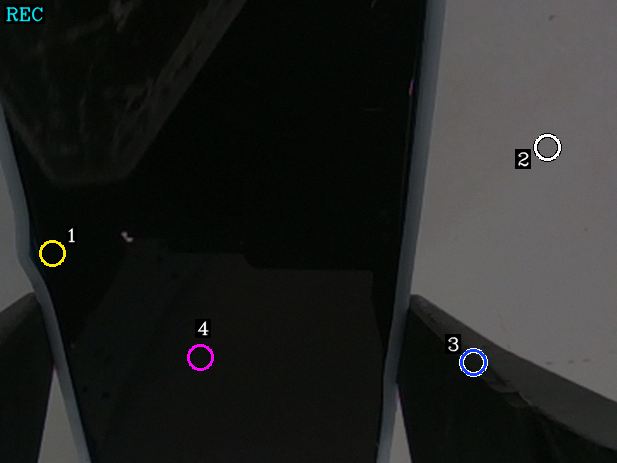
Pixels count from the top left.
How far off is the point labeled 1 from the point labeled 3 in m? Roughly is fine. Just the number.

0.08

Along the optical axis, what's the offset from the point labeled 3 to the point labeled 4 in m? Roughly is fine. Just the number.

0.04

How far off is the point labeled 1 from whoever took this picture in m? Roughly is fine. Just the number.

0.13

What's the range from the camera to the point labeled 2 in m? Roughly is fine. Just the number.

0.32

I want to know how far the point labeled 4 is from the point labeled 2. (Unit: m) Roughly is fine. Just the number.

0.23

